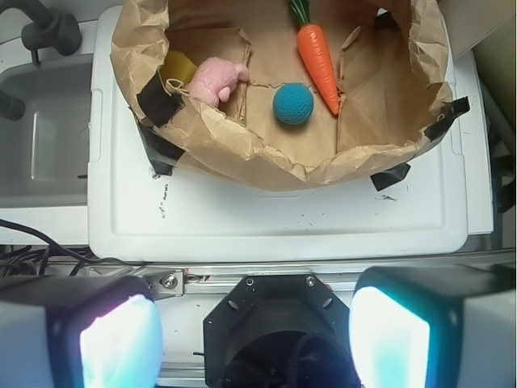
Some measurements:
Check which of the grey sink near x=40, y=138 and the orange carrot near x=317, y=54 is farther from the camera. Probably the grey sink.
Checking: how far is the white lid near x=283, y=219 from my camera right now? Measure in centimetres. 28.2 centimetres, roughly.
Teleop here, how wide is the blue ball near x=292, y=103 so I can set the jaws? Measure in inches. 1.6 inches, roughly.
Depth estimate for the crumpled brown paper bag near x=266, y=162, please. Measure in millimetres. Roughly 159 millimetres.
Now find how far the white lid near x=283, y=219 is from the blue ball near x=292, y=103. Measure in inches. Best guess: 4.6 inches.
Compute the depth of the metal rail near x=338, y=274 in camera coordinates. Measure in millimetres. 277 millimetres or so.
